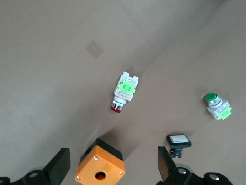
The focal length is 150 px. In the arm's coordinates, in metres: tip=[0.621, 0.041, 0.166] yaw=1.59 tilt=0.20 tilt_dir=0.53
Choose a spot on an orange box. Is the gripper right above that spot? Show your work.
Orange box: pixel (101, 165)
Spot straight below the gripper: (111, 105)
Gap right in the picture ≈ -0.027 m
Gap up in the picture ≈ -0.109 m
Picture right, in the arm's axes = (cos(yaw), sin(yaw)) = (cos(1.59), sin(1.59)) = (-0.019, 1.000)
Picture up, in the arm's axes = (-sin(yaw), cos(yaw)) = (-1.000, -0.019)
Move = gap right × picture right + gap up × picture up = -0.027 × (-0.019, 1.000) + (-0.109) × (-1.000, -0.019) = (0.110, -0.025) m
Goal = tip + move = (0.621, 0.041) + (0.110, -0.025) = (0.731, 0.016) m
Distance to move = √(0.110² + (-0.025)²) = 0.113 m
Lined up (within 0.02 m)? 0.113 ≥ 0.02, so no
